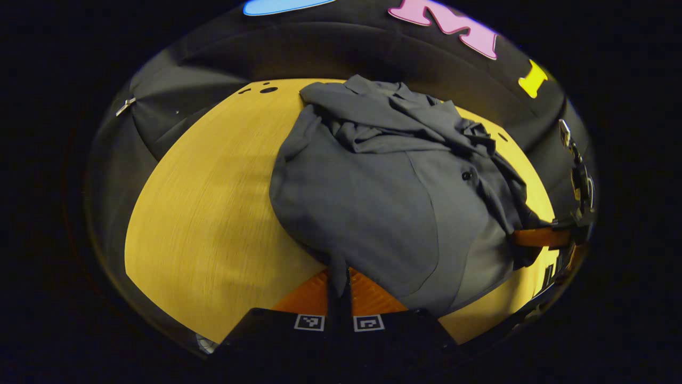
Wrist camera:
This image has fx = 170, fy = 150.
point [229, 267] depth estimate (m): 0.13
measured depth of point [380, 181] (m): 0.20
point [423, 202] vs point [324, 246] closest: point [324, 246]
